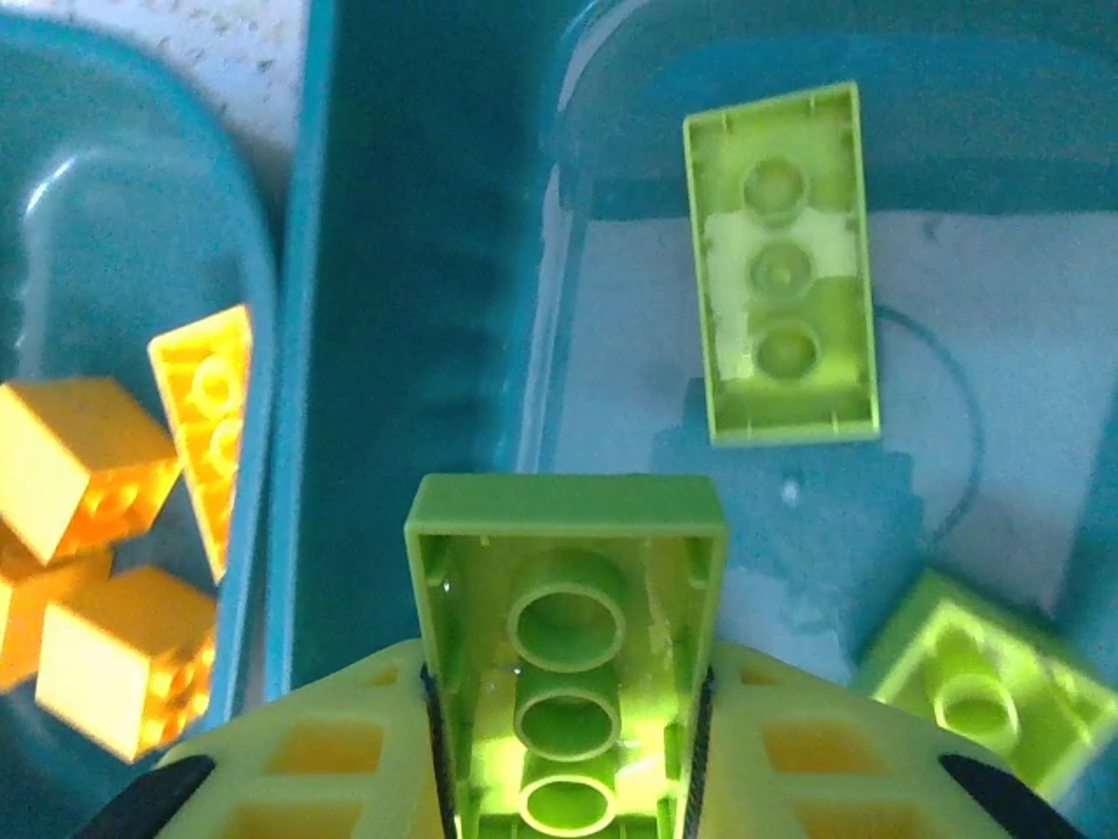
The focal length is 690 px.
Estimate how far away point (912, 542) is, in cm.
14.3
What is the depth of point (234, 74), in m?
0.184
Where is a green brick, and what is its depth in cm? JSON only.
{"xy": [961, 663], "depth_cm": 12.3}
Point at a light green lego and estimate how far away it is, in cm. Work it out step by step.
Location: (774, 165)
Edge pixels: (770, 100), (793, 440)
Apparent size = √((793 - 770)² + (440 - 100)²) = 341 px
Real size ≈ 6.5 cm
Distance from the camera = focal length × real size / apparent size = 690 × 6.5 / 341 = 13.2 cm
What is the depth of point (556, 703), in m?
0.087
